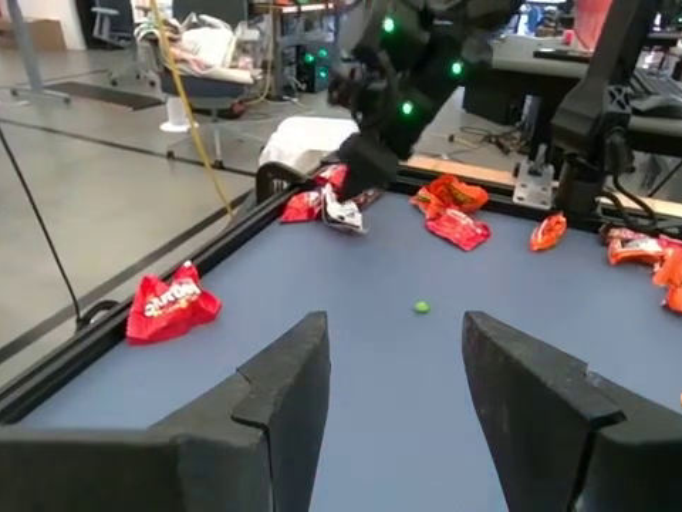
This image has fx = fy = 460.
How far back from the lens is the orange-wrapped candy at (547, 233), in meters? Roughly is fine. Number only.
0.56
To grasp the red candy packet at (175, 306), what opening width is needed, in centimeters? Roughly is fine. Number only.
7
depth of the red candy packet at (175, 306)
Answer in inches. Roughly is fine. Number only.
16
